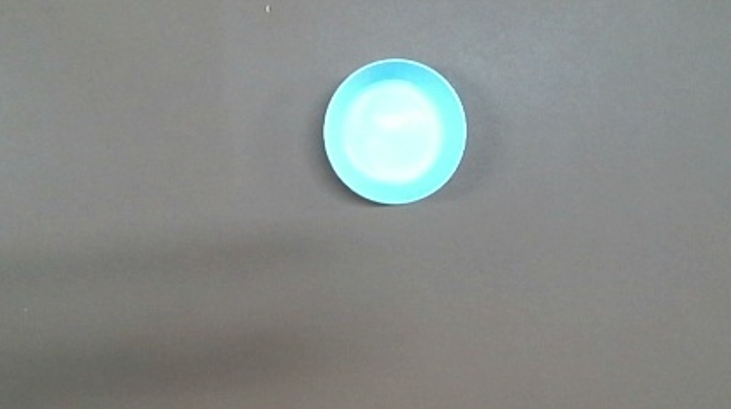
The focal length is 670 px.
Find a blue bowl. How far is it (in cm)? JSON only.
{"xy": [396, 126], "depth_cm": 59.2}
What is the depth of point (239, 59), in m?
0.589
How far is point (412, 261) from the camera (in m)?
0.621
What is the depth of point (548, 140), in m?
0.600
